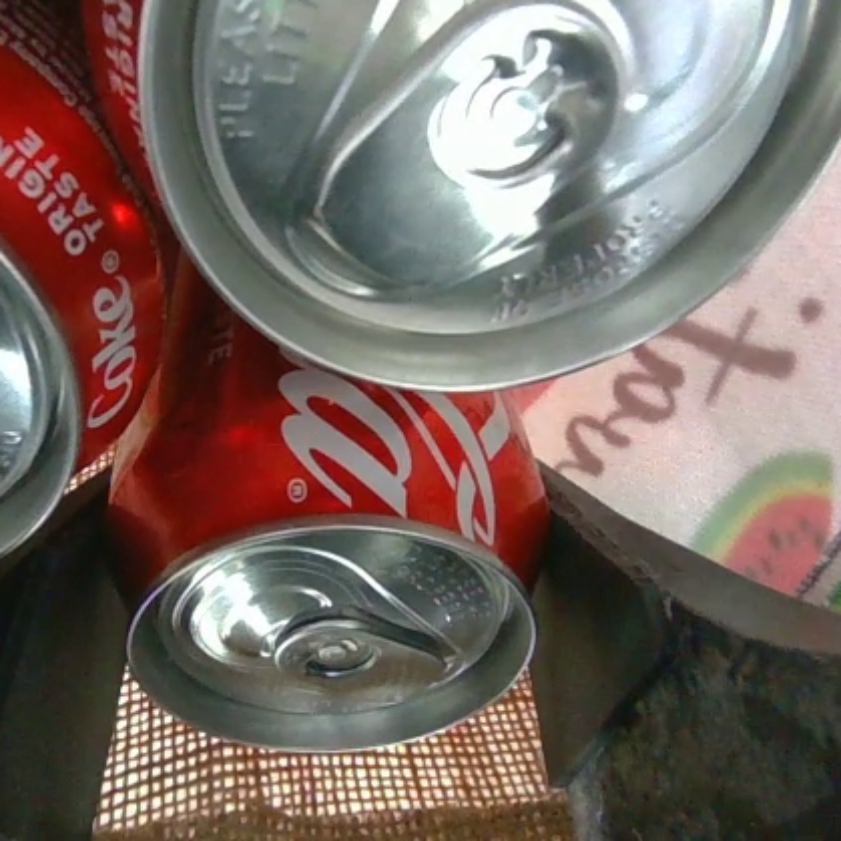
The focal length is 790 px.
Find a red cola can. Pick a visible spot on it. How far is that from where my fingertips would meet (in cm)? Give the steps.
Where the fingertips would meet: at (328, 466), depth ≈ 14.9 cm
Red cola can: at (328, 538), depth ≈ 8.6 cm
Forward = object depth - fingertip depth = 8.6 - 14.9 = -6.3 cm
Right of the fingertips ≈ 0.0 cm
Down from the fingertips ≈ 0.0 cm
Total distance = √(forward² + right² + down²) = √((-6.3)² + 0.0² + 0.0²) = 6.3 cm
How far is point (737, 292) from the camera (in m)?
0.112
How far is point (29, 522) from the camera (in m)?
0.078
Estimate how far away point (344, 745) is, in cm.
10.6
